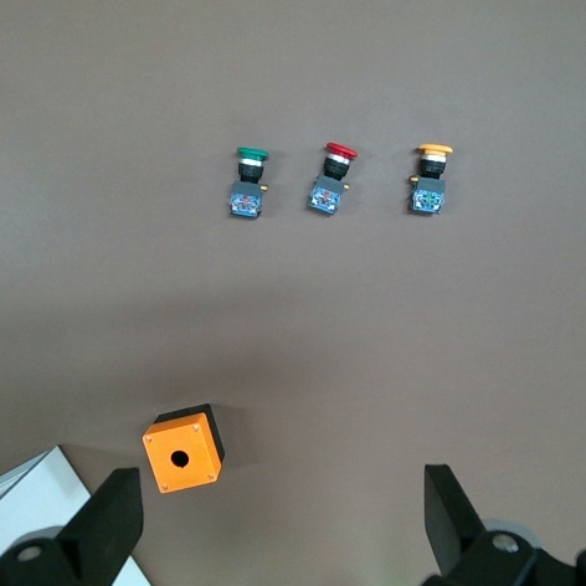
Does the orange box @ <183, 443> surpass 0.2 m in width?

No

